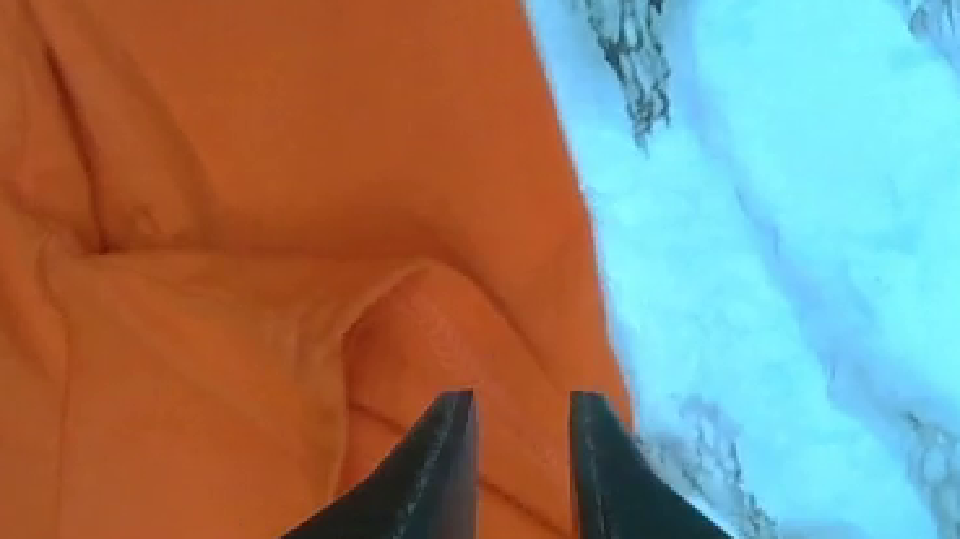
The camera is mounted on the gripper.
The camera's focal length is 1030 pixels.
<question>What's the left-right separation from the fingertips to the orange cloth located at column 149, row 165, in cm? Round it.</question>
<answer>10 cm left.</answer>
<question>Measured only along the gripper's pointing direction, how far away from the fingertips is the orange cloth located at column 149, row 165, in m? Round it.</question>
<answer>Around 0.11 m.</answer>
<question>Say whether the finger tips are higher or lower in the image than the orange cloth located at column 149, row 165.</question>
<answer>Lower.</answer>
